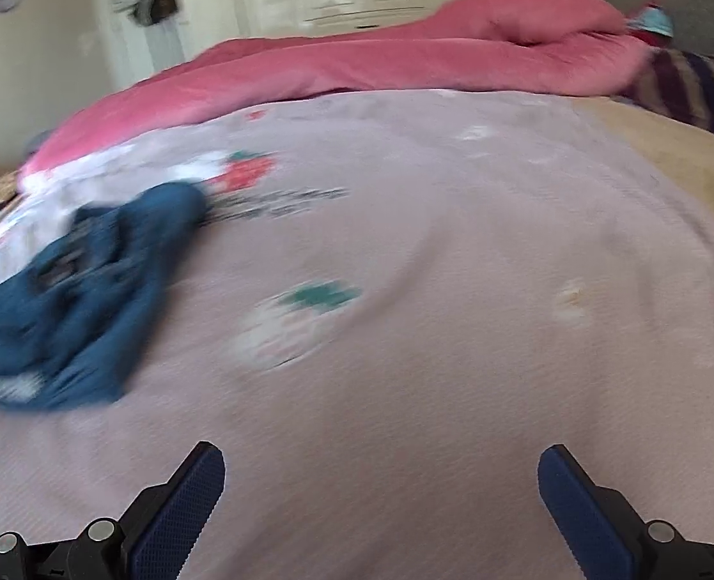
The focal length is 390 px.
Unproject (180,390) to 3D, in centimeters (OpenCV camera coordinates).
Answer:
(-8.8, 4.7, 17.5)

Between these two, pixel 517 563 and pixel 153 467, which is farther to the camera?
pixel 153 467

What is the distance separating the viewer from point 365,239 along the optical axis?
25.7 cm

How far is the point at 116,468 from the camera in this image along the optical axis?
14.5 centimetres

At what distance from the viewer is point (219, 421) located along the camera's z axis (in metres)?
0.158

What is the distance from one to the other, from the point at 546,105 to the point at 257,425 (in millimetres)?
593

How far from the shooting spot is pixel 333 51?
63.1 centimetres

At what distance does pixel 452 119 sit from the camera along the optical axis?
0.430 metres

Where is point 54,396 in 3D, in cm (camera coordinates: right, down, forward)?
(-18.9, 5.8, 18.3)

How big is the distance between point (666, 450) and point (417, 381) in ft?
0.364

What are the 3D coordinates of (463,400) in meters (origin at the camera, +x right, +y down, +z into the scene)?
(0.042, 0.043, 0.146)

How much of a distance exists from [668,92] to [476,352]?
2.792ft

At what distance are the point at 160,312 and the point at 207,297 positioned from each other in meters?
0.034

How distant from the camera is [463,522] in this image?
10.9cm

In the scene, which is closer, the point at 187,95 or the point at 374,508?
the point at 374,508

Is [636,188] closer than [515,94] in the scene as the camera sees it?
Yes

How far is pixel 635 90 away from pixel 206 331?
3.052ft

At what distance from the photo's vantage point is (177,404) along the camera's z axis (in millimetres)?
169

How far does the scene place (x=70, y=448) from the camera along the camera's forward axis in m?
0.157

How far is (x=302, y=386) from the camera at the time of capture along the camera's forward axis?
167 mm

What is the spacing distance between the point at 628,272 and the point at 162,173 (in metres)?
0.524

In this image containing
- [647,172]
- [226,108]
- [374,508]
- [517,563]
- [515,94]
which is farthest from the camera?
[226,108]

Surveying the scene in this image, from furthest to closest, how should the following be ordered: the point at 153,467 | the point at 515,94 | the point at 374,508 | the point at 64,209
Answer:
1. the point at 515,94
2. the point at 64,209
3. the point at 153,467
4. the point at 374,508
